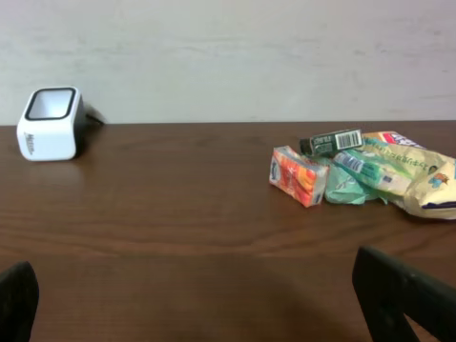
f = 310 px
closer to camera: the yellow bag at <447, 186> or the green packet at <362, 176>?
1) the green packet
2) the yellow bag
2)
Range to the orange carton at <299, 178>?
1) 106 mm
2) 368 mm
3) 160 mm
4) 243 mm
2)
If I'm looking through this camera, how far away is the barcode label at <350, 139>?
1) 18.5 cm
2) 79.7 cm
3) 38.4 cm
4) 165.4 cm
3)
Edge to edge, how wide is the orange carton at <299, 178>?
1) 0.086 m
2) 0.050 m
2)
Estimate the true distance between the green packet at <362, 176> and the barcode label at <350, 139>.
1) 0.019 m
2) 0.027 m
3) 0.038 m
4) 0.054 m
4)
